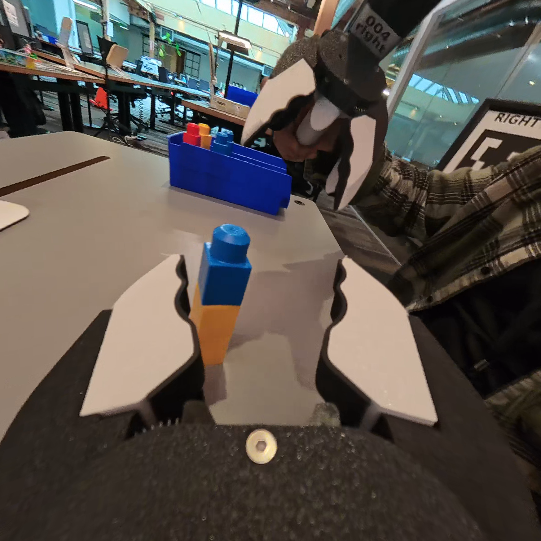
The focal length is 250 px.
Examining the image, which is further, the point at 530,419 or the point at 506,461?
the point at 530,419

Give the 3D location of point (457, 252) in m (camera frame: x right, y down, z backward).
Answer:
(0.298, -0.028, -0.409)

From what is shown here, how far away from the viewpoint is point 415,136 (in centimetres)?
345.2

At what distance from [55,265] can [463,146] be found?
37.97 inches

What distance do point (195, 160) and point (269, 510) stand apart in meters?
0.603

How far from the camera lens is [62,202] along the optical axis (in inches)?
15.14

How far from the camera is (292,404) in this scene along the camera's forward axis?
8.81 inches

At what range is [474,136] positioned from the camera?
707 mm

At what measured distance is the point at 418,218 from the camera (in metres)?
0.446

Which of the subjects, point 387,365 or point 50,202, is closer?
point 387,365

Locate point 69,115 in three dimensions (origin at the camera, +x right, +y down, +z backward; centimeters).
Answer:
(-209.1, -160.6, -256.1)

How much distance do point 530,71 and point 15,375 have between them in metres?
3.703

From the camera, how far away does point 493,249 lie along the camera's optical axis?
36.0 cm

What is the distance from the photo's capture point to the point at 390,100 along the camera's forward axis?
378.2 centimetres

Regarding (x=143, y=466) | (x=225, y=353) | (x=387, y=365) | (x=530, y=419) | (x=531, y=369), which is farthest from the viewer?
(x=531, y=369)

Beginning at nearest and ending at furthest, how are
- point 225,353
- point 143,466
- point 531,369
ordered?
point 143,466 < point 225,353 < point 531,369

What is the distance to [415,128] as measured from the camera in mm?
3475

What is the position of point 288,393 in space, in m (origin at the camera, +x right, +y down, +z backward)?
(0.016, 0.115, -0.232)

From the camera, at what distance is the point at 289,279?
0.401 m

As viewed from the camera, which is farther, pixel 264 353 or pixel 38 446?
pixel 264 353

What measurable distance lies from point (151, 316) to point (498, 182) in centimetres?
48.9

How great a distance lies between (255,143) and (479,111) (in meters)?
1.858

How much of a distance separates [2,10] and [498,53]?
4.674 metres
